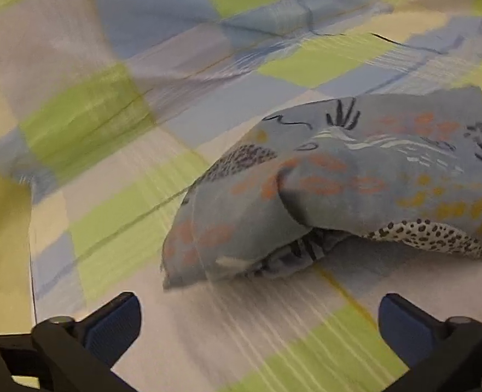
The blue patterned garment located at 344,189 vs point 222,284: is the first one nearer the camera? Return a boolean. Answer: True
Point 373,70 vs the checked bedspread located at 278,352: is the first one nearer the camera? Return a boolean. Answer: False
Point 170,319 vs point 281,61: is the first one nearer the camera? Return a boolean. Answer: True
